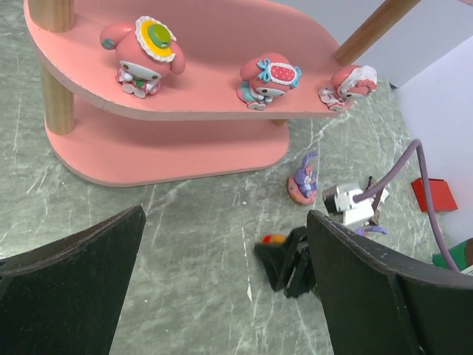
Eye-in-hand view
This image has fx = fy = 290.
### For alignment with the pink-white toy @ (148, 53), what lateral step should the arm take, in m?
About 0.054m to the left.

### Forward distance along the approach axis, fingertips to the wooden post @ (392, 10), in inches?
About 11.5in.

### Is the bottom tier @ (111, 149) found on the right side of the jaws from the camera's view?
No

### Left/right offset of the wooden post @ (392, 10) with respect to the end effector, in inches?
For the wooden post @ (392, 10): 7.4in to the right.

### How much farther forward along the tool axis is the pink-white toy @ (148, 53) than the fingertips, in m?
Estimated 0.107m.

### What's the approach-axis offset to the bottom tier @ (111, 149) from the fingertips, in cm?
Estimated 19.1cm.

